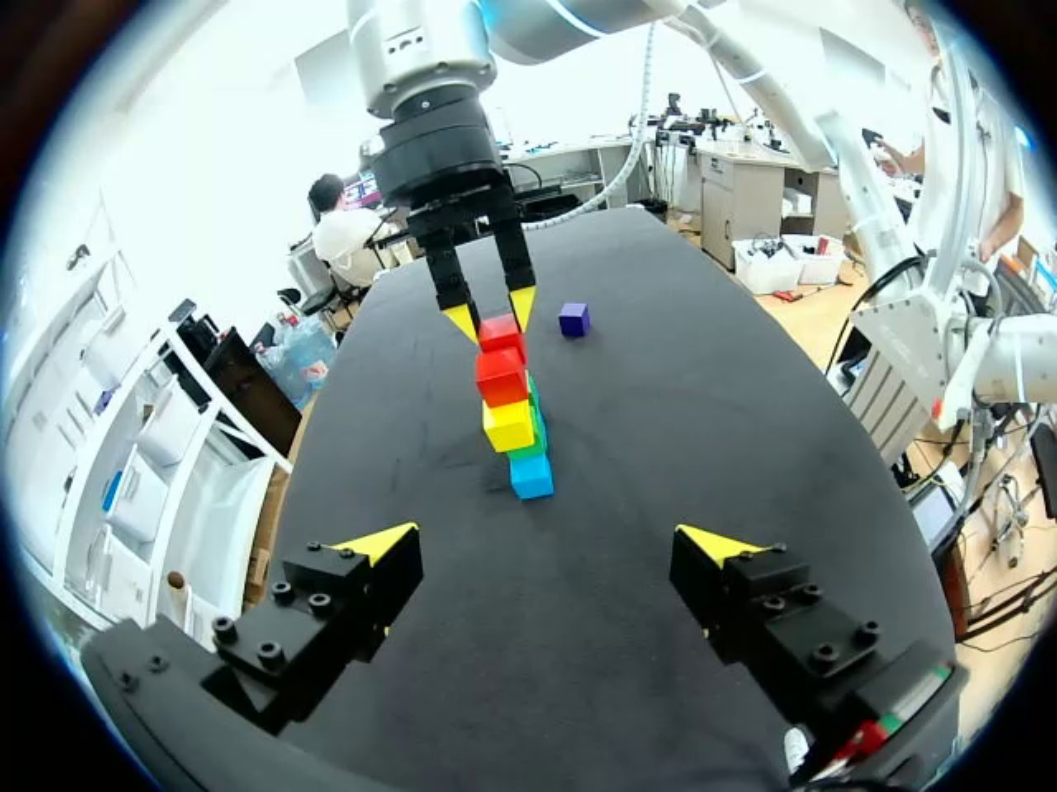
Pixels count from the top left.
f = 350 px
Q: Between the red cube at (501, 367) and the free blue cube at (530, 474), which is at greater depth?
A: free blue cube
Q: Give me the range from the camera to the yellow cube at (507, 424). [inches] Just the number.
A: 10
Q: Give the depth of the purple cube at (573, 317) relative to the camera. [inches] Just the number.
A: 16
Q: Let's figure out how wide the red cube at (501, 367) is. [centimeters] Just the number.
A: 4
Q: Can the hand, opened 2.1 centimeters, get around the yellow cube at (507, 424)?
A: no
